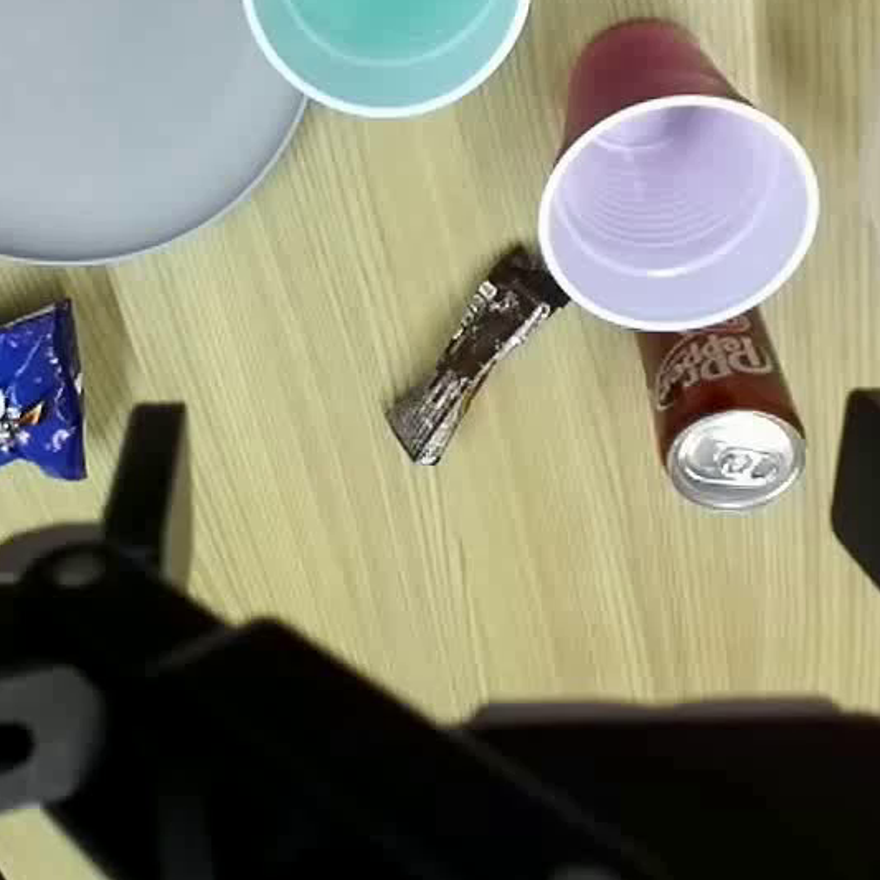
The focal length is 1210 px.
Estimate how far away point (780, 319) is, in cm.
56.0
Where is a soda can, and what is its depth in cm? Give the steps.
Location: (728, 425)
Endpoints: (656, 428), (793, 401)
Apparent size = sqrt((793 - 656)^2 + (428 - 401)^2) = 140 px
Real size: about 5.0 cm
Distance = focal length * real size / apparent size = 1210 * 5.0 / 140 = 43.2 cm
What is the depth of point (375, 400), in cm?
62.0
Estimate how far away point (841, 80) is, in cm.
49.3
